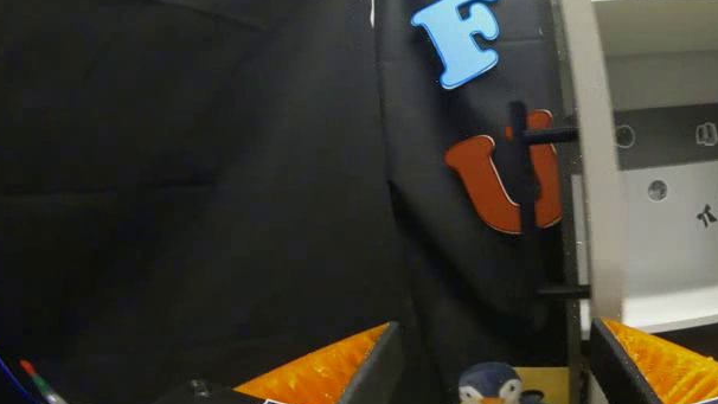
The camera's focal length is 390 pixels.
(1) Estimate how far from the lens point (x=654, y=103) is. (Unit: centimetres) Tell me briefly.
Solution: The z-distance from the camera to point (x=654, y=103) is 48.3 centimetres.
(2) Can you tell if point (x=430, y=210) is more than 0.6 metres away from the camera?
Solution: yes
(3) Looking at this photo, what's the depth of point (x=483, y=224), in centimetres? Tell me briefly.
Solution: Point (x=483, y=224) lies at roughly 102.0 centimetres from the camera.
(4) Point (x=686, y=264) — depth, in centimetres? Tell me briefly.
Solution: The z-distance from the camera to point (x=686, y=264) is 46.8 centimetres.
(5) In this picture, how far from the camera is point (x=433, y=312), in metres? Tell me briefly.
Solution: Point (x=433, y=312) appears at a camera distance of 1.147 metres.
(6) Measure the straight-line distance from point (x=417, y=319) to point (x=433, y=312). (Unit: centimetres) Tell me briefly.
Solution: The real-world distance between point (x=417, y=319) and point (x=433, y=312) is approximately 6.4 centimetres.
